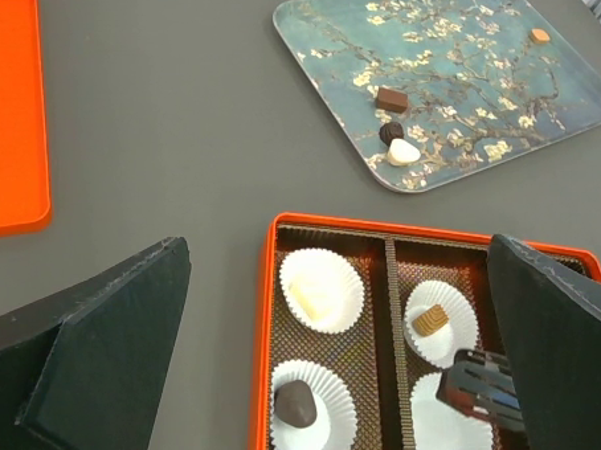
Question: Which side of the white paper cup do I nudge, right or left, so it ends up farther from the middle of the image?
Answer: left

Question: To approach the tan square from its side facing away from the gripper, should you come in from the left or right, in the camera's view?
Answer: right

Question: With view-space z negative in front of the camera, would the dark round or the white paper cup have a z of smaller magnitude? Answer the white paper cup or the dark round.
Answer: the white paper cup

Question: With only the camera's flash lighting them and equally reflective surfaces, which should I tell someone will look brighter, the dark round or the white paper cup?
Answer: the white paper cup

